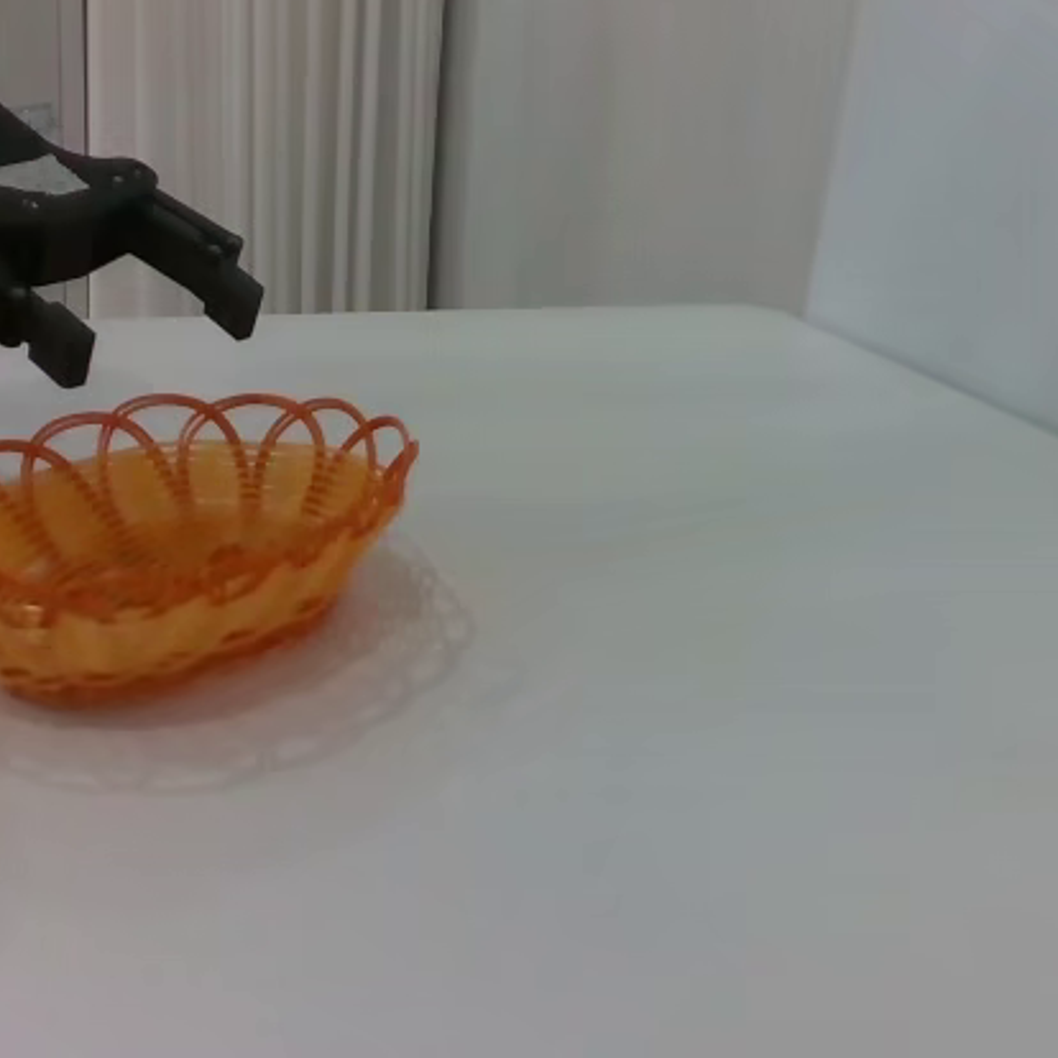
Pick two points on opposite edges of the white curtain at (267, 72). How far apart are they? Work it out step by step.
Physical size ≈ 39.0 cm
Endpoints: (90, 72), (438, 72)
Apparent size = 438 − 90 = 348 px
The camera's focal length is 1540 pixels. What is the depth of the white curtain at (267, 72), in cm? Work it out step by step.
Distance from the camera = focal length × physical size ÷ apparent size = 1540 × 39.0 ÷ 348 = 172.6 cm
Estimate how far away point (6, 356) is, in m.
0.731
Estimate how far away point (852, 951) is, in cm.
33.4
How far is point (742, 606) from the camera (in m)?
0.503
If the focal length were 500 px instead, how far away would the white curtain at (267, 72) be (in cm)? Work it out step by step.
Distance from the camera = focal length × physical size ÷ apparent size = 500 × 39.0 ÷ 348 = 56.0 cm
